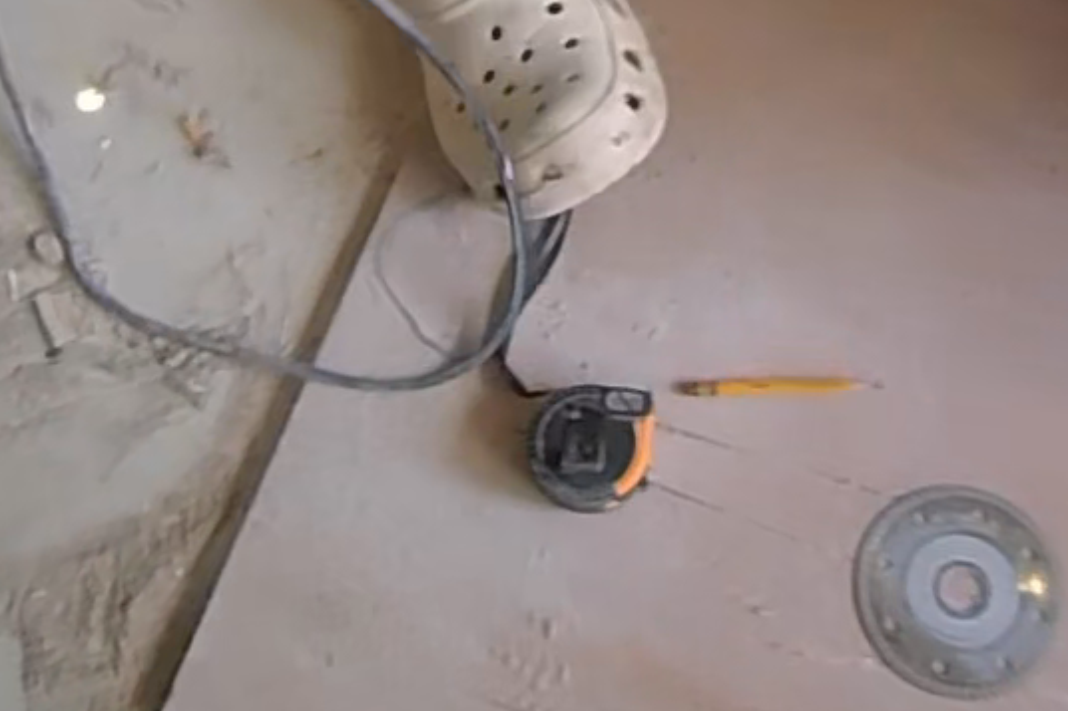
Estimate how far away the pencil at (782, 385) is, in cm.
58.1
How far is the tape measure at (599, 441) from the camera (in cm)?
55.7
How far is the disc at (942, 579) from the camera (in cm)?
54.8
